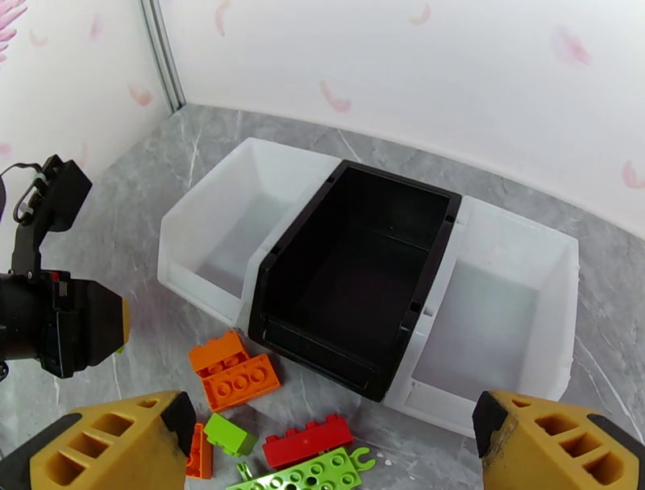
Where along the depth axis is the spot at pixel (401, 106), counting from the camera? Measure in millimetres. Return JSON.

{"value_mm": 454}

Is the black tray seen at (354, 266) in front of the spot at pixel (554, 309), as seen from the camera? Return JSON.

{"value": false}

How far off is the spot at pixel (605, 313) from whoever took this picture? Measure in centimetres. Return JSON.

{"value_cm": 27.1}

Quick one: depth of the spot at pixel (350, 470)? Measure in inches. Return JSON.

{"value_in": 7.5}

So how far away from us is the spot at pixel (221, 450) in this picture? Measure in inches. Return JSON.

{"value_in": 9.1}

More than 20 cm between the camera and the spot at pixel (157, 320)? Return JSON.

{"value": true}

